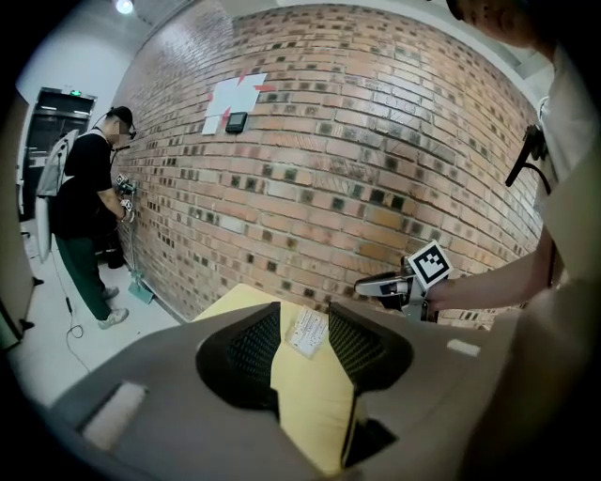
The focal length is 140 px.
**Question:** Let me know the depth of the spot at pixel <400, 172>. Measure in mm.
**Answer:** 390 millimetres

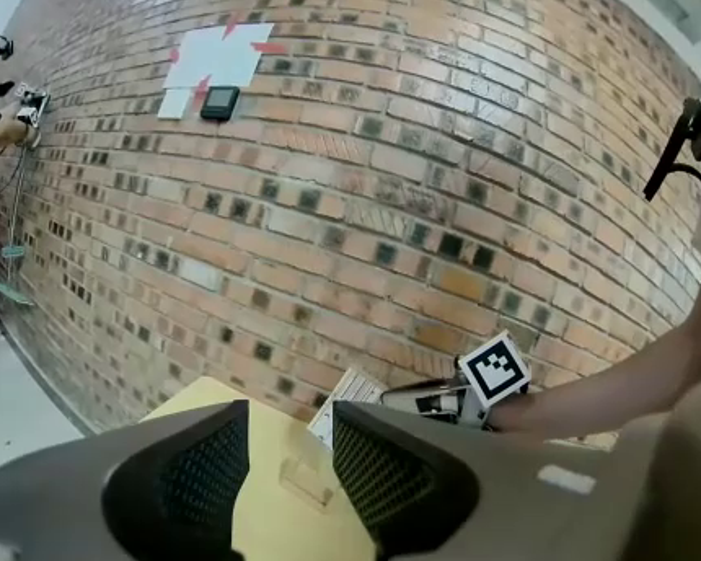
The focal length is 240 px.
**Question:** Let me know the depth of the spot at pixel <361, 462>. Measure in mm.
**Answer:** 78 millimetres

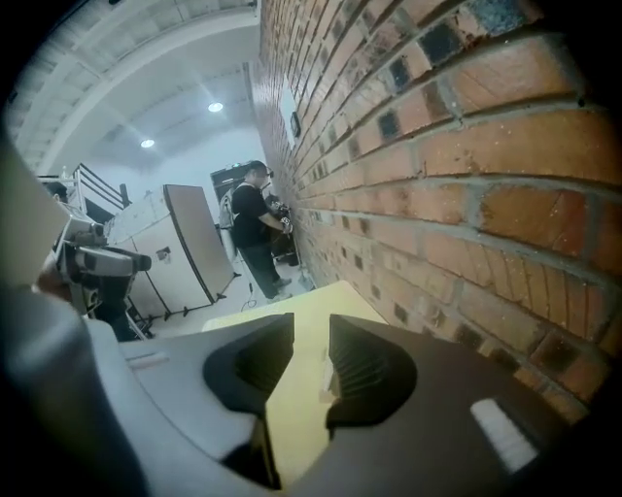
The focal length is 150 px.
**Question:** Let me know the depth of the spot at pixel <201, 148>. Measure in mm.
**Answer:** 4010 millimetres

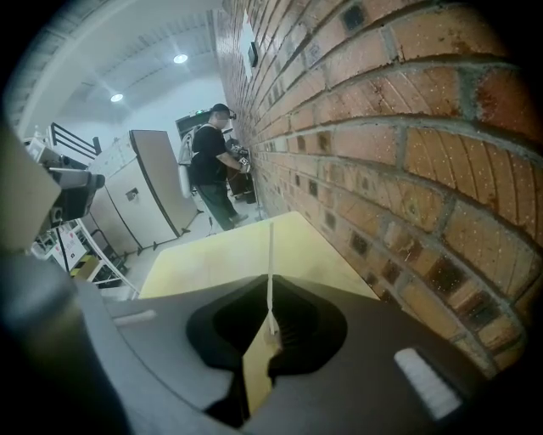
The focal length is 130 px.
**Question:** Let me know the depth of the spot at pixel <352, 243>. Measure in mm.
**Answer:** 241 millimetres

